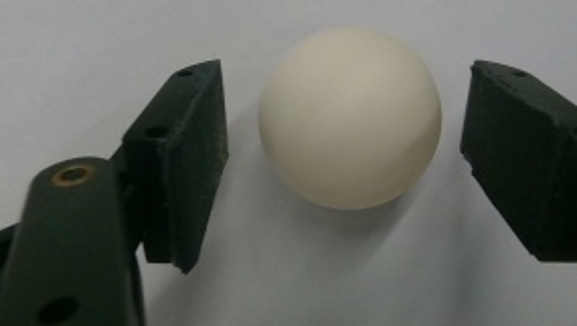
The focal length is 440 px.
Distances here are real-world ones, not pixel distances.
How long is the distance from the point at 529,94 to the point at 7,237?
0.295ft

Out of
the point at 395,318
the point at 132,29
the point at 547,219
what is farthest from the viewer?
the point at 132,29

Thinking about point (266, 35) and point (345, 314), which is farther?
point (266, 35)

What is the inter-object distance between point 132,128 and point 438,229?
0.253 ft

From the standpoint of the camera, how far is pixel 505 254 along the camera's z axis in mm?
109

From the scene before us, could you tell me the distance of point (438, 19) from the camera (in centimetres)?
12.8

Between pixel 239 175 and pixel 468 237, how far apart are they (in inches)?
2.36

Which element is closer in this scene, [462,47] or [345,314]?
[345,314]

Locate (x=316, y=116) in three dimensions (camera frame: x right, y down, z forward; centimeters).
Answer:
(0.5, -0.9, 8.1)

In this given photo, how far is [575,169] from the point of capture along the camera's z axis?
0.066 meters

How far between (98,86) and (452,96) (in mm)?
97

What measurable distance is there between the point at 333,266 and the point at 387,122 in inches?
1.66

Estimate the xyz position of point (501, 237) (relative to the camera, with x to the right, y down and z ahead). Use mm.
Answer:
(54, 19, 110)

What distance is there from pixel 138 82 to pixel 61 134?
0.91 inches

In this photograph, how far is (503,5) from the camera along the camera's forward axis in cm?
13.0

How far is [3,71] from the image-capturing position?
0.120 meters

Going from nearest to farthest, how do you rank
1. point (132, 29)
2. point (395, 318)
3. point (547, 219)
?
point (547, 219)
point (395, 318)
point (132, 29)

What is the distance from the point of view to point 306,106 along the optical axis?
0.081 m

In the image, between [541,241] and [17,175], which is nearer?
[541,241]

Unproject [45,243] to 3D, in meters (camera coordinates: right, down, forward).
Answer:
(-0.030, 0.010, 0.057)

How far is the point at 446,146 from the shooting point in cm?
11.6

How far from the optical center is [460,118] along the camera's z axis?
11.8 cm

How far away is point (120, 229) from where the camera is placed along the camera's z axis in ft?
0.193
